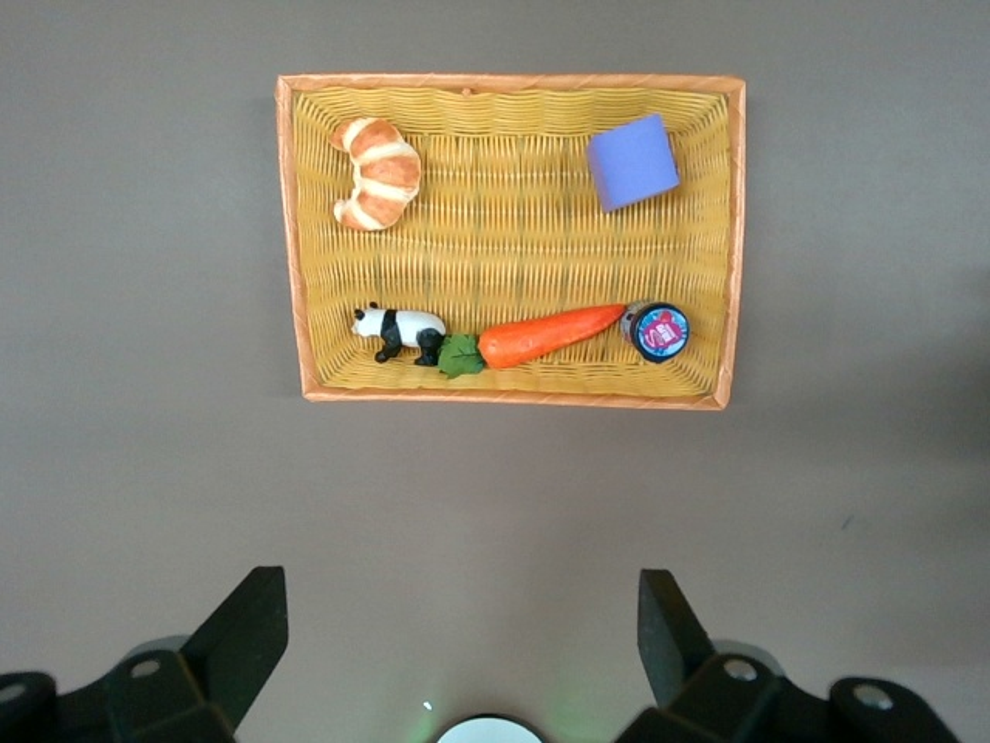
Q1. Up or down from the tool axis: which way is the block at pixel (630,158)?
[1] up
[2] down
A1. 1

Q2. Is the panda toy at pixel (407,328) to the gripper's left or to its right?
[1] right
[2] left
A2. 2

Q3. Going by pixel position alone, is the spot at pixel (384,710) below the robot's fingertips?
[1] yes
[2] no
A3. 1

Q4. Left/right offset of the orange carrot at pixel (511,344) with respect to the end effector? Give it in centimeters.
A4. 2.0 cm to the right

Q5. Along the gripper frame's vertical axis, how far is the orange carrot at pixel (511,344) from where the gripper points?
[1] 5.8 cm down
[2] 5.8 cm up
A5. 2

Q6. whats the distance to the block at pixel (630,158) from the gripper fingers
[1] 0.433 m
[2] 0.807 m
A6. 1

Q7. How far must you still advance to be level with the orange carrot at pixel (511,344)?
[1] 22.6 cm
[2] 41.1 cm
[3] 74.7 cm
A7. 2

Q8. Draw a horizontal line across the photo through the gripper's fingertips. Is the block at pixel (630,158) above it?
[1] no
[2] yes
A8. 2

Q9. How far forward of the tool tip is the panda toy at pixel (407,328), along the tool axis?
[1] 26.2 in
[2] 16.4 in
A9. 2

